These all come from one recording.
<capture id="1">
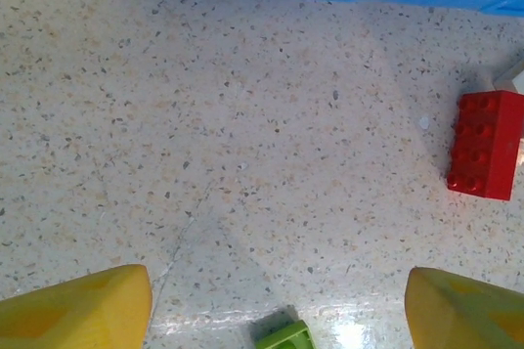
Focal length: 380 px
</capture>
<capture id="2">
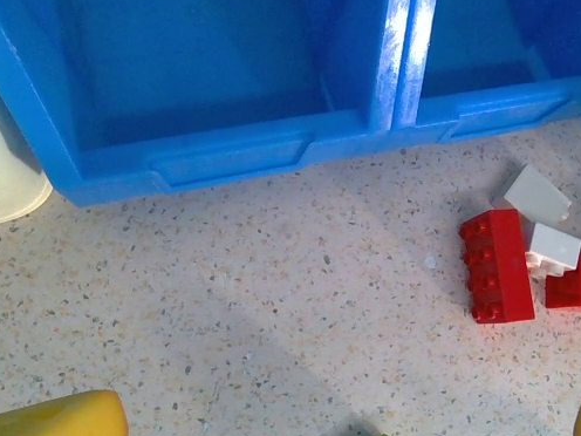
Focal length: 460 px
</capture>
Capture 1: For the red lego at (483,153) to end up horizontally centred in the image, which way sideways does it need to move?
Left.

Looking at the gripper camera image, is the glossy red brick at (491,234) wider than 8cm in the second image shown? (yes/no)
No.

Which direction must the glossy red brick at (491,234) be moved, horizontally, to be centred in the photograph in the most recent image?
Left.

